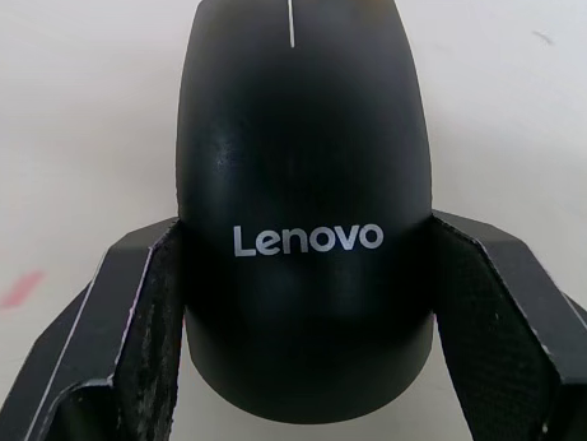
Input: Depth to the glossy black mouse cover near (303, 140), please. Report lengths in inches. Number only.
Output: 3.4
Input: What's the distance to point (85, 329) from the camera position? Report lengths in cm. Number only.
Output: 6.1
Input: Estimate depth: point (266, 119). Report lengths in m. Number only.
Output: 0.088
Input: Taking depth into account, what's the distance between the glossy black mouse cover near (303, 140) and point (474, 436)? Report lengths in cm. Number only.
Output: 5.3
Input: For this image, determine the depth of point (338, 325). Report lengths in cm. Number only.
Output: 8.5
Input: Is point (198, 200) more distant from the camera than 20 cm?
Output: no
